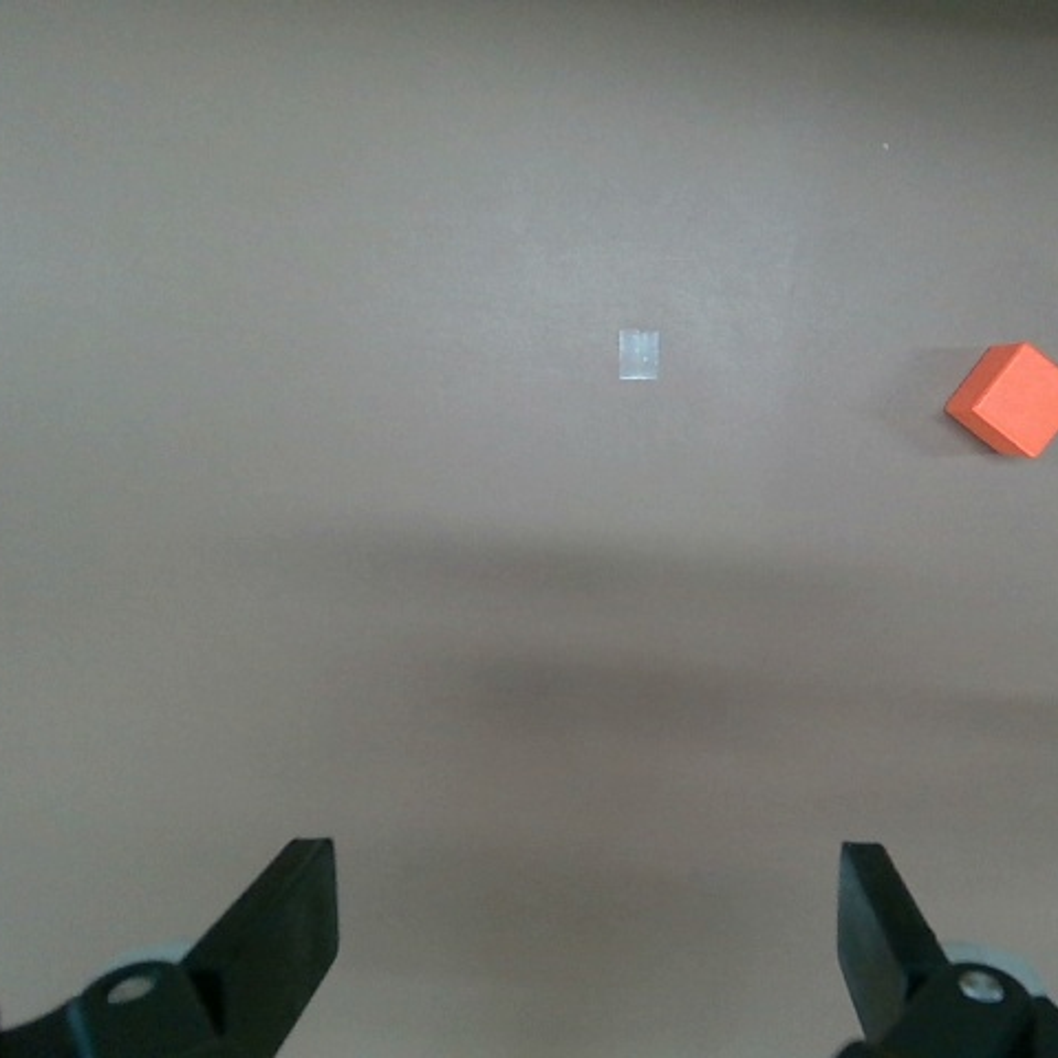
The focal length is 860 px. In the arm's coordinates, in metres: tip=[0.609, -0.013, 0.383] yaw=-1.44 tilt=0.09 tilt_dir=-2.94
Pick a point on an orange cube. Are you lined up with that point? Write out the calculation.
Orange cube: pixel (1017, 397)
Where the gripper would land: (623, 527)
Offset right in the image ≈ 0.231 m
Offset up in the image ≈ 0.079 m
Image right, in the arm's axes = (cos(yaw), sin(yaw)) = (cos(-1.44), sin(-1.44)) = (0.130, -0.991)
Image up, in the arm's axes = (-sin(yaw), cos(yaw)) = (0.991, 0.130)
Move = offset right × image right + offset up × image up = 0.231 × (0.130, -0.991) + 0.079 × (0.991, 0.130) = (0.108, -0.219) m
New position = tip + move = (0.609, -0.013) + (0.108, -0.219) = (0.717, -0.232) m
Distance to move = √(0.108² + (-0.219)²) = 0.244 m
Lined up (within 0.02 m)? 0.244 ≥ 0.02, so no
